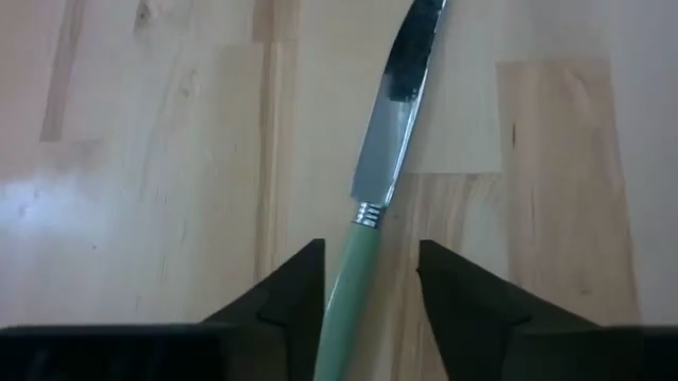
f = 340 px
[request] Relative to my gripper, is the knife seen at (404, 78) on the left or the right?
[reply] Right, judging by the image.
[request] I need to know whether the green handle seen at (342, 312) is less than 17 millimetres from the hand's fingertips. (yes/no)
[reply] no
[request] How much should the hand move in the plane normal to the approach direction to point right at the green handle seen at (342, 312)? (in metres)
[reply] The gripper should go 0.010 metres left and 0.032 metres down.
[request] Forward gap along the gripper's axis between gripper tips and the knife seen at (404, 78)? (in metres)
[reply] About 0.058 metres along the axis.
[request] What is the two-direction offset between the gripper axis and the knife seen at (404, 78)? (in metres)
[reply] Aligning the claw with the knife seen at (404, 78) in the tool frame takes 0.016 metres right and 0.052 metres up.
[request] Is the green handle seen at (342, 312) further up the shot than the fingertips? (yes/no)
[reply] No.
